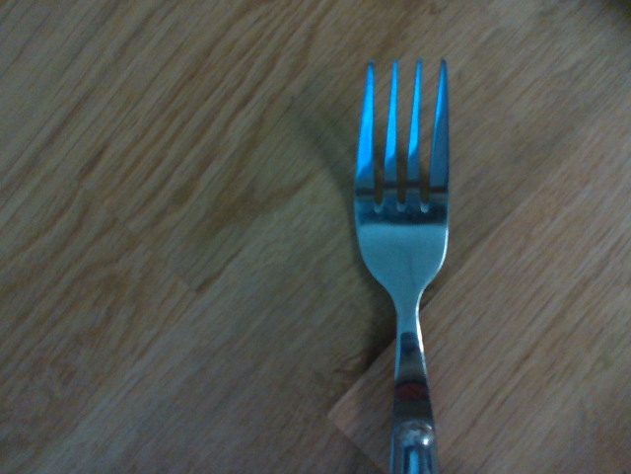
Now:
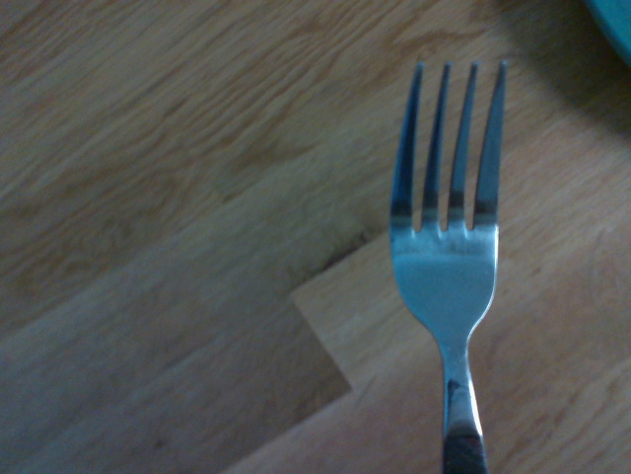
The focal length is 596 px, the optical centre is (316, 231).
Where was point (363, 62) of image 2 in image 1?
[357, 32]
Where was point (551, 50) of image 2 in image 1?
out of view
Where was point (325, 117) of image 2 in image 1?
[319, 129]
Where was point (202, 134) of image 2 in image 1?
[141, 196]
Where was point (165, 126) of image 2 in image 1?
[83, 196]
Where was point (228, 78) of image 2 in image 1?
[159, 101]
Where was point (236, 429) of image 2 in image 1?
out of view
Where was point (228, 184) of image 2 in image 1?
[197, 261]
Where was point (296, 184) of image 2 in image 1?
[298, 240]
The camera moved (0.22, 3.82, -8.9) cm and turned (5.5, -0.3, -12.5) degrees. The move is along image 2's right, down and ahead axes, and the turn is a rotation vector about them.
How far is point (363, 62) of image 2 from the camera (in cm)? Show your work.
In image 1: (357, 32)
Lens distortion: small
Corrected for the turn = (357, 32) rotated by (-5.5, 0.3, 12.5) degrees = (394, 107)
Parallax in y = 107 - 62 = 45 px
Pixels from centre = 107 - 231 = -124 px
Depth = (focal length * move down - pixels from centre * move ahead) / parallax = (596 * 3.82 - (-124) * (-8.9)) / 45 = (2276.72 - 1103.6) / 45 = 1173.12 / 45 = 26.1 cm
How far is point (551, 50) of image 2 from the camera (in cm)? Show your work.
In image 1: out of view, so can't triangulate
Estimated depth ~ 26.1 cm
